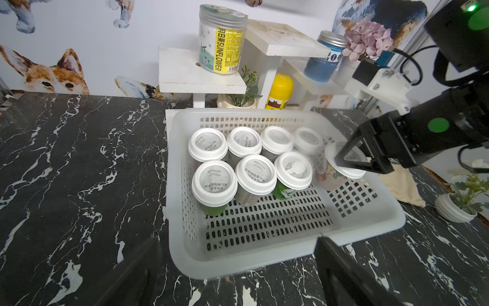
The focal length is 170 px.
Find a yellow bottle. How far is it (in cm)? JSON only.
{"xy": [282, 86], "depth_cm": 42.8}
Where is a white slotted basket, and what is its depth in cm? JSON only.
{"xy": [267, 233], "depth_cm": 30.1}
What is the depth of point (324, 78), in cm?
39.6
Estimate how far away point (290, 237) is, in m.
0.302
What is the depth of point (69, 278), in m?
0.220
